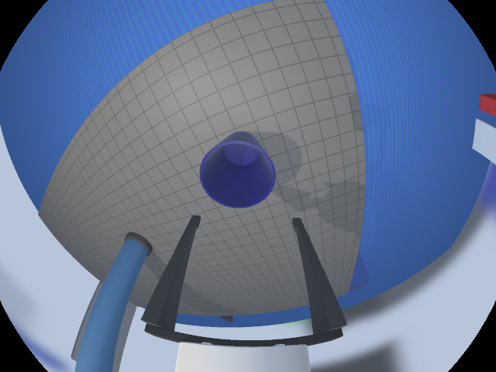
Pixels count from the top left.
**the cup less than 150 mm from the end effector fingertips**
yes

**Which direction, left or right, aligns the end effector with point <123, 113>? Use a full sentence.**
Compared with the jaws, point <123, 113> is off to the left.

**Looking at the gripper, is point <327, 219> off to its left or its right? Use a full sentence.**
Measured against the claw, point <327, 219> lies right.

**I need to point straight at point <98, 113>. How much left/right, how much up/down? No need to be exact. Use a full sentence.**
In the wrist camera view, aligning the jaws with point <98, 113> takes a move of 291 mm left and 118 mm up.

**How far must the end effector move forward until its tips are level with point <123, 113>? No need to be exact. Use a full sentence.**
Projected onto the approach axis, the distance from the fingertips to point <123, 113> comes to 135 mm.

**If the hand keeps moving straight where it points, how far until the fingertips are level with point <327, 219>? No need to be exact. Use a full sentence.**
Looking down the gripper's axis, the fingertips are behind point <327, 219> by 134 mm.

